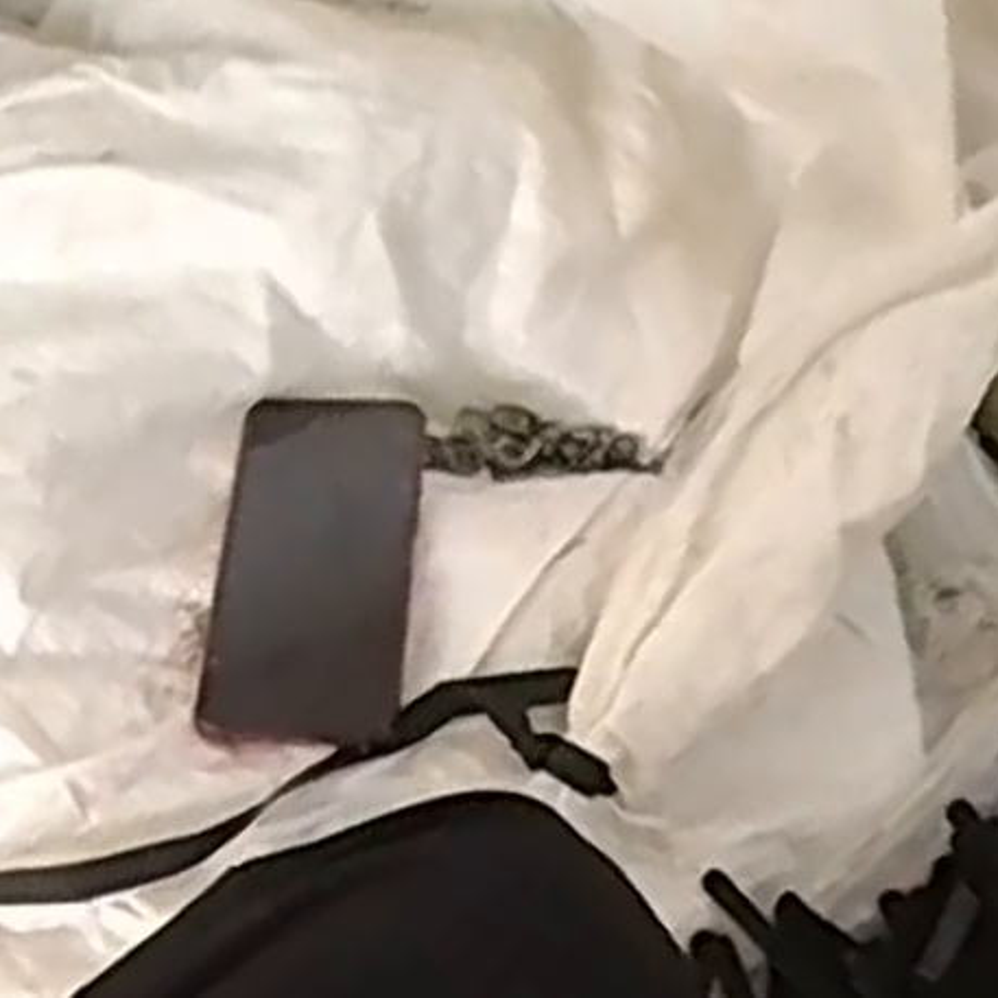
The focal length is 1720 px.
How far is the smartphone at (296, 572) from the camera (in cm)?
69.5
